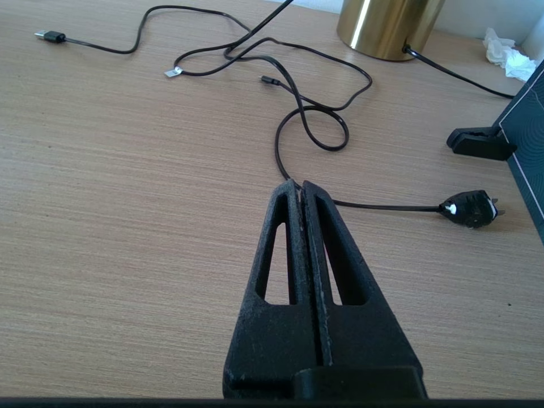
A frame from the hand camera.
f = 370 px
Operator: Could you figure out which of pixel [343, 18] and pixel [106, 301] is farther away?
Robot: pixel [343, 18]
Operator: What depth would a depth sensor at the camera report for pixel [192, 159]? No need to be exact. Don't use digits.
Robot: thirty-two centimetres
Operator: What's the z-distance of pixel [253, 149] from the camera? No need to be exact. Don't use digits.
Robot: thirty-four centimetres
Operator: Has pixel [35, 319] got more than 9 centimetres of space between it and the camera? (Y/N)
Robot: Y
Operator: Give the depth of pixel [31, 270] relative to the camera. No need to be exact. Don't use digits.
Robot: twenty-four centimetres
